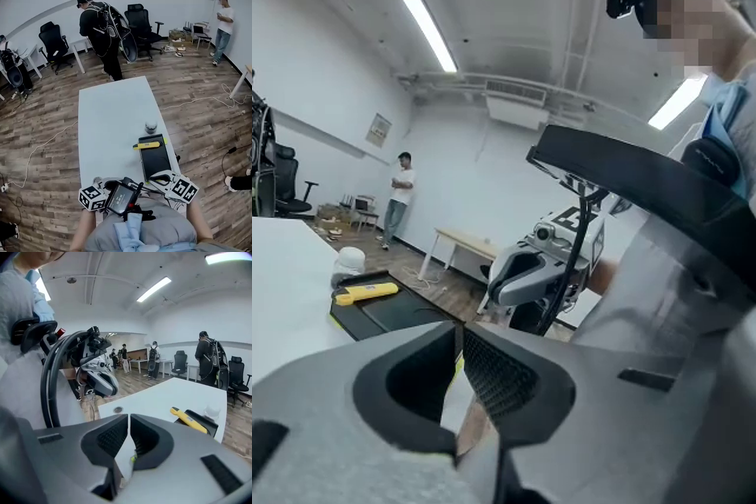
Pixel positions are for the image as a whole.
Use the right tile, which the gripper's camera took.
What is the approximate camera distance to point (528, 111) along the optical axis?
198.8 centimetres

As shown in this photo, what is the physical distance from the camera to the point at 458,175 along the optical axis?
2.662 m

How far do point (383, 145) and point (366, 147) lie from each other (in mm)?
348

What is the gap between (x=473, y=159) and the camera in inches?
103.36

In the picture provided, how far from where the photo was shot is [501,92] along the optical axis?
5.936ft

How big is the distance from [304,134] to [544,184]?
3443mm

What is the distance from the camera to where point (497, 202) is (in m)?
2.667

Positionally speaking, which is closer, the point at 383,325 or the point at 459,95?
the point at 383,325

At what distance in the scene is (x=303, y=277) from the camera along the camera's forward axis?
246 mm

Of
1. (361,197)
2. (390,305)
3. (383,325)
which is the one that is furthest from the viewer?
(361,197)

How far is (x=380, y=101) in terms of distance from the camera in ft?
5.872

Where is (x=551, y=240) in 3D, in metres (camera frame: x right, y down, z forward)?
(0.068, -0.015, 0.259)

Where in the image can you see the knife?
(365, 290)

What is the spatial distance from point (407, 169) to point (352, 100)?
4.503 feet

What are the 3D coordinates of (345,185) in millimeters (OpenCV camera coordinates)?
(-2503, -1065, 2008)

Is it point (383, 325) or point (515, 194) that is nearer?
point (383, 325)

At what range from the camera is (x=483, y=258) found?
2733mm

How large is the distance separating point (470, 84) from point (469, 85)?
1.10 inches
